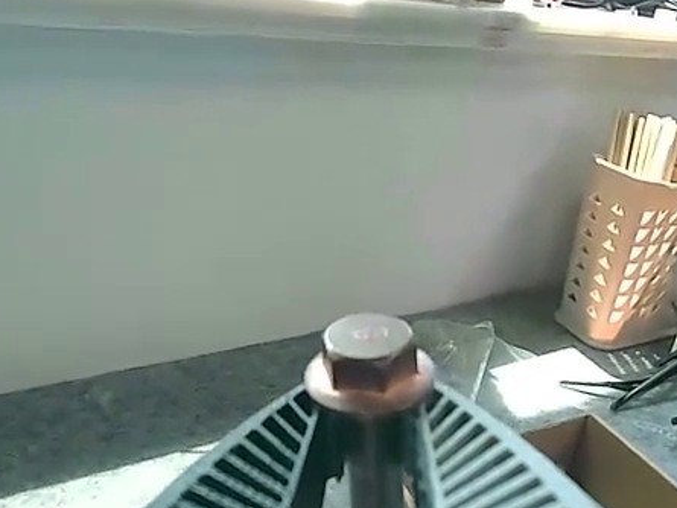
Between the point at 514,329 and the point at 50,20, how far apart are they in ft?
1.441

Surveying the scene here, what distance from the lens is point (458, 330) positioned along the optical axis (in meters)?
0.543

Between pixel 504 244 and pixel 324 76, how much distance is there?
0.846 feet

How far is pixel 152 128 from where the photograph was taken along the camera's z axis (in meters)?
0.456

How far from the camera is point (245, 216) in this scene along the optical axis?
51.2 centimetres

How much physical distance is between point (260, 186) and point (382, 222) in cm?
11.6

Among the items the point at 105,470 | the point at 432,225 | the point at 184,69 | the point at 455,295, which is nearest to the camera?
the point at 105,470

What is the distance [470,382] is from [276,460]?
1.360 feet

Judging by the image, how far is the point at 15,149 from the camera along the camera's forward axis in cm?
42.5

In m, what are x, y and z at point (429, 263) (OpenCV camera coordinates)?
(0.083, 0.009, 0.617)

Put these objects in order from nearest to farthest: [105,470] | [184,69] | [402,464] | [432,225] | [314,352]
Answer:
[402,464] < [105,470] < [184,69] < [314,352] < [432,225]

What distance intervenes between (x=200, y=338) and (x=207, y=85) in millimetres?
191

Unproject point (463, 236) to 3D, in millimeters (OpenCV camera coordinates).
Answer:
(114, -16, 623)

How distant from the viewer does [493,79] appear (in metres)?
0.565

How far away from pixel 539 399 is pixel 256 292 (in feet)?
0.771

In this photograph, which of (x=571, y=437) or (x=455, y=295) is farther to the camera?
(x=455, y=295)

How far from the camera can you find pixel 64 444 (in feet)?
1.425

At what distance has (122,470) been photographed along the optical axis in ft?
1.368

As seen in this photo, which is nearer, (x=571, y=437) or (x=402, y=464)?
(x=402, y=464)

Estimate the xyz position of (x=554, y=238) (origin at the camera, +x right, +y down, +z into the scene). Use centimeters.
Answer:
(21.9, -1.6, 68.4)

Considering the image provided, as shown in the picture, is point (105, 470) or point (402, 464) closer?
point (402, 464)

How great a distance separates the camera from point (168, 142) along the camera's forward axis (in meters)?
0.464

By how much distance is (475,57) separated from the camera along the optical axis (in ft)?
1.794
